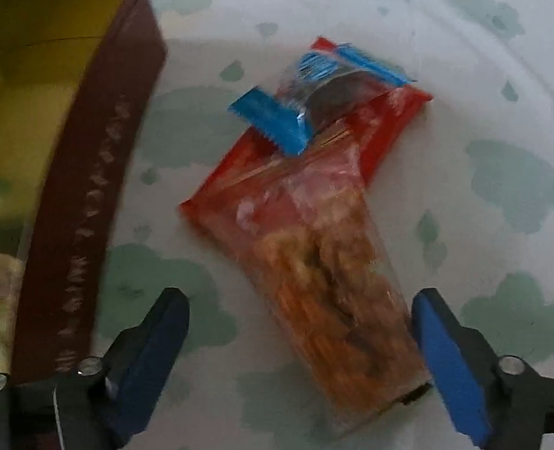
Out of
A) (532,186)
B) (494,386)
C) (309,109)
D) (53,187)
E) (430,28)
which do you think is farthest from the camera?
(430,28)

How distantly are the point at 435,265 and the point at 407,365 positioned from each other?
0.05 metres

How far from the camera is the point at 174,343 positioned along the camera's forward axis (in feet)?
0.33

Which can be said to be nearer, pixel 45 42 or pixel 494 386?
pixel 494 386

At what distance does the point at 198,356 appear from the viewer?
0.418 ft

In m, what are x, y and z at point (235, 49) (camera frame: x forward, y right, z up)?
(0.164, -0.022, 0.088)

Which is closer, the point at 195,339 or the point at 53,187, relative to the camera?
the point at 53,187

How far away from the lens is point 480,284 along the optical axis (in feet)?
0.43

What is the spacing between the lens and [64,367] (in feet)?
0.35

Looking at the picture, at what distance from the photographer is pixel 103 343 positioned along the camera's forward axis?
0.13 m

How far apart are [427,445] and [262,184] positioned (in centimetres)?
12.3

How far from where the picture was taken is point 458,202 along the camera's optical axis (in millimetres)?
142

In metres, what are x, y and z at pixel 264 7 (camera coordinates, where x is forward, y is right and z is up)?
(0.173, -0.008, 0.119)

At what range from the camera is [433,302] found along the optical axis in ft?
0.31

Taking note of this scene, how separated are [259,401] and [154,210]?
0.09 meters

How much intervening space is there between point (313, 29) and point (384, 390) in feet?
0.55

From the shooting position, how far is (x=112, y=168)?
0.13m

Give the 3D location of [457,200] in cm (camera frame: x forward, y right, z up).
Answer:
(14.2, 7.8, 1.0)

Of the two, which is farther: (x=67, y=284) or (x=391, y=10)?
(x=391, y=10)

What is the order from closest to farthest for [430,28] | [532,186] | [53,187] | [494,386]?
[494,386]
[53,187]
[532,186]
[430,28]

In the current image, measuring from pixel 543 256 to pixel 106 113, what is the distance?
0.20m

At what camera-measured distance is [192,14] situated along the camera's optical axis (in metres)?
0.17

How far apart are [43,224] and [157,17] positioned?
0.14 meters
